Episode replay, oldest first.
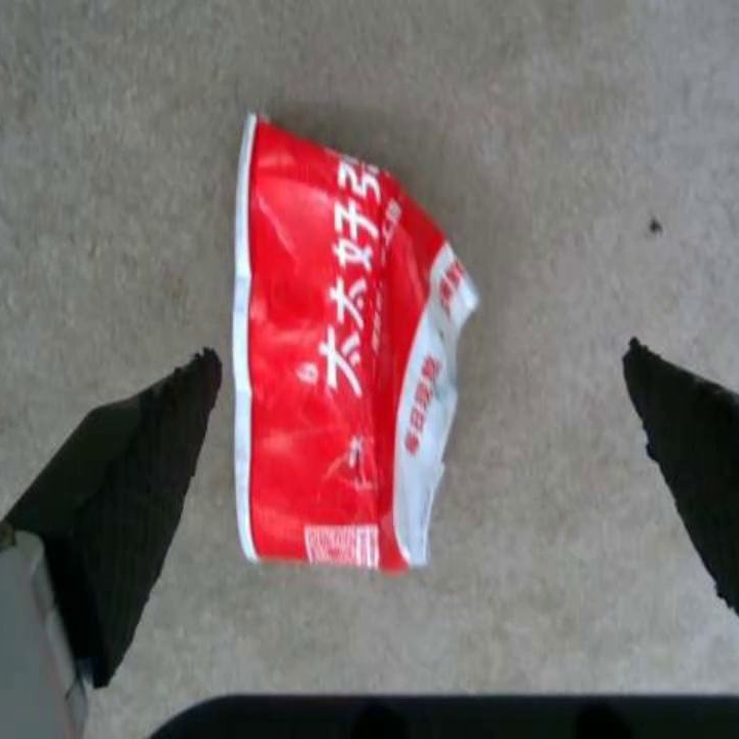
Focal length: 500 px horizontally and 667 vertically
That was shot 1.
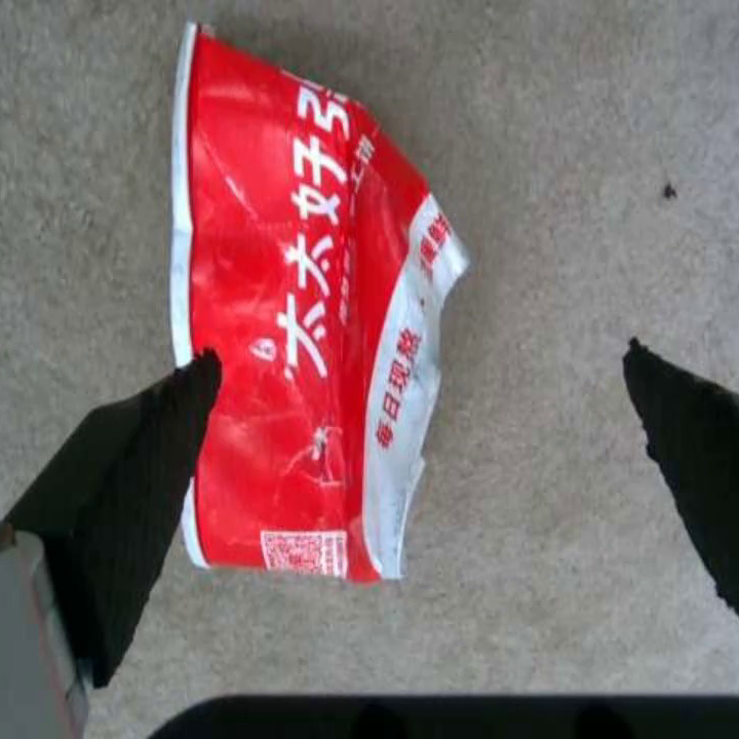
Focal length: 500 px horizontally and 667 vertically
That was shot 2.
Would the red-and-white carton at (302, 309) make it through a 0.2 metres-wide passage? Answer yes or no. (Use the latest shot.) yes
